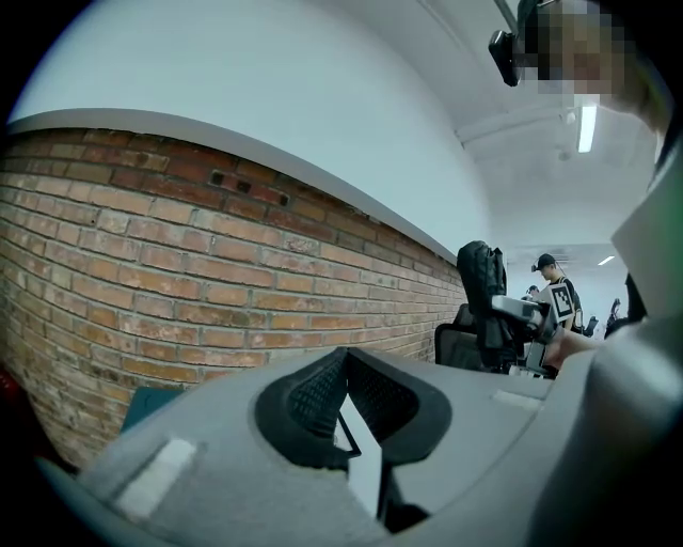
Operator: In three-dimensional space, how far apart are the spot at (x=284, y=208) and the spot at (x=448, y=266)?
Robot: 121 cm or so.
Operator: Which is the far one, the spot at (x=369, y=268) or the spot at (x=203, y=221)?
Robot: The spot at (x=369, y=268) is the farther one.
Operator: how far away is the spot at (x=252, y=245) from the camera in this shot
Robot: 39 cm.
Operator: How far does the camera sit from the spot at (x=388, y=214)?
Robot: Maybe 53 cm.
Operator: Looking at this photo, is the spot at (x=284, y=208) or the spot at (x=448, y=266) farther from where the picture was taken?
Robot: The spot at (x=448, y=266) is further away.
